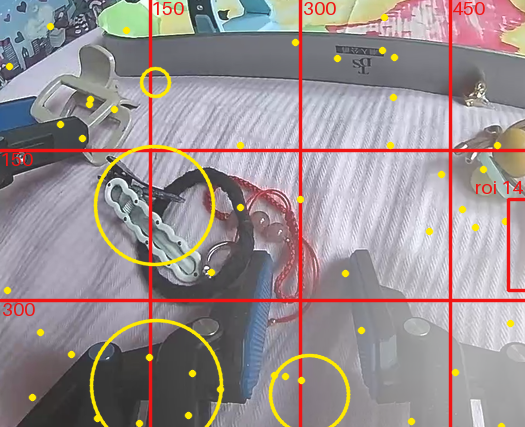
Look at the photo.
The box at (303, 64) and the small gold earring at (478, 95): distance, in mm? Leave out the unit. 90
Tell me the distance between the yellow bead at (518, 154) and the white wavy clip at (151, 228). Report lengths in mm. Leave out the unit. 141
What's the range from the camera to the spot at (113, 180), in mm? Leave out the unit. 144
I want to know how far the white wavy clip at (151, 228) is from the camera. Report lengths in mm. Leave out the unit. 134
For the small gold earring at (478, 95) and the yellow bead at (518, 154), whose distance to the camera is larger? small gold earring
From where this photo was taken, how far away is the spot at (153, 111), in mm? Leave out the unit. 185
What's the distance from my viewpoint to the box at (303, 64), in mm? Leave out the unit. 166
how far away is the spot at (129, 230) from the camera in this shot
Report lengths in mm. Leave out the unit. 139
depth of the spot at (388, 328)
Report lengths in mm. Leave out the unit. 74
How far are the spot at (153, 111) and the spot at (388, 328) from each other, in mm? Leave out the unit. 166
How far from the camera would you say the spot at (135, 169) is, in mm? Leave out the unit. 160
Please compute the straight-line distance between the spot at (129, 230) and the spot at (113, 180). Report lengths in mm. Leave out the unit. 23
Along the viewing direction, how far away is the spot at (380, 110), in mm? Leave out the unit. 143
